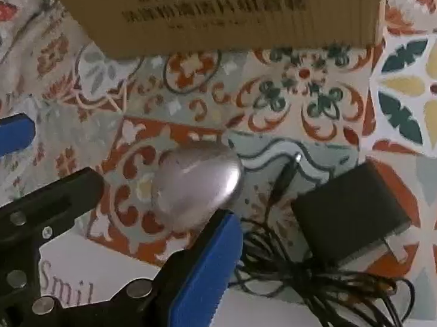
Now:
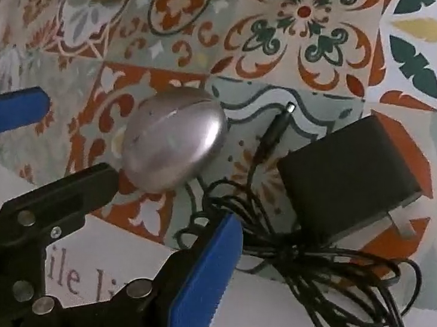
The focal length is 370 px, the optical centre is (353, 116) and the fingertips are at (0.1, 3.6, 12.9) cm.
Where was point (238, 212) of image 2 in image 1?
[258, 244]
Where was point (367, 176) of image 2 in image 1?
[365, 210]
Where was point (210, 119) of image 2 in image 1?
[229, 168]
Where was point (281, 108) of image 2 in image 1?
[289, 158]
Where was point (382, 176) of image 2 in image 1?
[377, 209]
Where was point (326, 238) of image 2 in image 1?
[333, 263]
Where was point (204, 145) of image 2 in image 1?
[225, 191]
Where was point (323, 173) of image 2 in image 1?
[327, 208]
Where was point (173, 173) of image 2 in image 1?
[197, 214]
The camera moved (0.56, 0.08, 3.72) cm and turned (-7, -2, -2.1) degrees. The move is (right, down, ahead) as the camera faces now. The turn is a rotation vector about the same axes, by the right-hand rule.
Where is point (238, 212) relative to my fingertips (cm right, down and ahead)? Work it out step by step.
Match in image 1: (258, 244)
Lens distortion: noticeable, but triangulation still works here
Without the rotation = (258, 244) rotated by (7, 2, 2.1) degrees = (271, 191)
Shift in x = 271 - 238 = 33 px
Pixels from centre = 271 - 353 = -82 px
Depth = (focal length × move right - pixels from centre × move ahead) / shift = (370 × 0.56 - (-82) × 3.72) / 33 = (207.2 - (-305.04)) / 33 = 512.24 / 33 = 15.5 cm
Right of the camera ≈ -5.1 cm
Down from the camera ≈ 4.3 cm
Offset = (right, down, depth) - fingertips = (-5.1, 4.3, 15.5) - (0.1, 3.6, 12.9) = (-5.2, 0.7, 2.6) cm
Between the fingers? no
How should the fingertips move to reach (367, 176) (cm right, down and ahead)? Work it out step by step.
Match in image 1: (365, 210)
Lens distortion: too large to triangulate
Estimated depth ≈ 15.2 cm
Right of the camera = (x - centre x) × depth / focal length = (367 - 353) × 15.2 / 370 = 0.6 cm
Down from the camera = (y - centre y) × depth / focal length = (176 - 116) × 15.2 / 370 = 2.5 cm
Offset = (right, down, depth) - fingertips = (0.6, 2.5, 15.2) - (0.1, 3.6, 12.9) = (0.5, -1.1, 2.3) cm
Between the fingers? no
